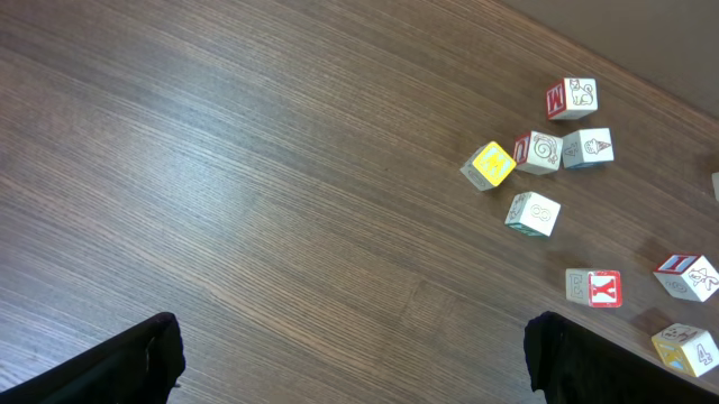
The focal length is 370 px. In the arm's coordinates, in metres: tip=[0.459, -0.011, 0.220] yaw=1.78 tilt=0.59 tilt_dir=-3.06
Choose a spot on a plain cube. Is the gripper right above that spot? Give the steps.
Plain cube: at (537, 146)
Going straight down, the gripper lands at: (336, 274)
Offset right in the image: about 0.173 m
Offset up in the image: about 0.113 m
Image right, in the arm's axes = (cos(yaw), sin(yaw)) = (cos(1.78), sin(1.78)) = (-0.208, 0.978)
Image up, in the arm's axes = (-sin(yaw), cos(yaw)) = (-0.978, -0.208)
Move = offset right * image right + offset up * image up = 0.173 * (-0.208, 0.978) + 0.113 * (-0.978, -0.208) = (-0.146, 0.146) m
Goal = tip + move = (0.459, -0.011) + (-0.146, 0.146) = (0.313, 0.135) m
Length of the move = sqrt((-0.146)^2 + 0.146^2) = 0.206 m
Lined up (within 0.02 m)? 0.206 >= 0.02, so no
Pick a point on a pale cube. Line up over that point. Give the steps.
Pale cube: at (533, 213)
Going straight down, the gripper lands at: (336, 274)
Offset right in the image: about 0.167 m
Offset up in the image: about 0.055 m
Image right, in the arm's axes = (cos(yaw), sin(yaw)) = (cos(1.78), sin(1.78)) = (-0.208, 0.978)
Image up, in the arm's axes = (-sin(yaw), cos(yaw)) = (-0.978, -0.208)
Move = offset right * image right + offset up * image up = 0.167 * (-0.208, 0.978) + 0.055 * (-0.978, -0.208) = (-0.089, 0.152) m
Goal = tip + move = (0.459, -0.011) + (-0.089, 0.152) = (0.370, 0.141) m
Length of the move = sqrt((-0.089)^2 + 0.152^2) = 0.176 m
Lined up to begin with (within 0.02 m)? 0.176 >= 0.02, so no
